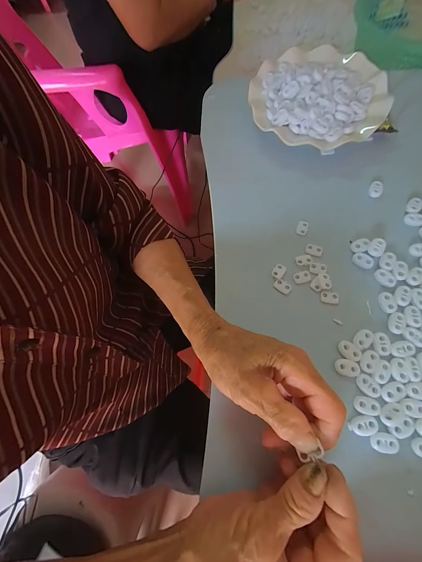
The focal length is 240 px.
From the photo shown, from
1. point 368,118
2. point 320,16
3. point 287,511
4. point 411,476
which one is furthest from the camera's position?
point 320,16

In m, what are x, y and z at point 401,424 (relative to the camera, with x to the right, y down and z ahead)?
(0.167, 0.126, 0.205)

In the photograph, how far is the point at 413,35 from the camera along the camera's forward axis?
0.465 metres

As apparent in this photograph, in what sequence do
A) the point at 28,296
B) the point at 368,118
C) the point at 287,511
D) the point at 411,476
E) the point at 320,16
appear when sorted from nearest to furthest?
the point at 287,511 < the point at 28,296 < the point at 411,476 < the point at 368,118 < the point at 320,16

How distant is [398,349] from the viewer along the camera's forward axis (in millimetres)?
228

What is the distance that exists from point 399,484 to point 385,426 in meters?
0.043

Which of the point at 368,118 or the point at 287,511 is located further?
the point at 368,118

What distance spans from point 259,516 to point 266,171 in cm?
36.8

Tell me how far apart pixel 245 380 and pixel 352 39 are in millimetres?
643

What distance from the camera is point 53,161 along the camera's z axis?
181mm

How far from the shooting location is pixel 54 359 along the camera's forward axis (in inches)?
8.30

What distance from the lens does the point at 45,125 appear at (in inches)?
6.61

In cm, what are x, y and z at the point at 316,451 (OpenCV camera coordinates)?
(7.1, 11.5, 15.8)

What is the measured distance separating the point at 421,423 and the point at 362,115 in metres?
0.356

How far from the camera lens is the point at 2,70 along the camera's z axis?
0.141 meters

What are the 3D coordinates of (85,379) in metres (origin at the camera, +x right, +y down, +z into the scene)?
(-0.136, 0.107, 0.255)

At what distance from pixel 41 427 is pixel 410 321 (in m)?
0.359

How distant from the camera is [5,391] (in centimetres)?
17.6

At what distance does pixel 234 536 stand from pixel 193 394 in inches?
11.76

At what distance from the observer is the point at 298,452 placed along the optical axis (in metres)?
0.164

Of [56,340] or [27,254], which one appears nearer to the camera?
[27,254]

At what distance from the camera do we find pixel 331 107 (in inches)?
11.81

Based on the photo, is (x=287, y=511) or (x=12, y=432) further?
(x=12, y=432)
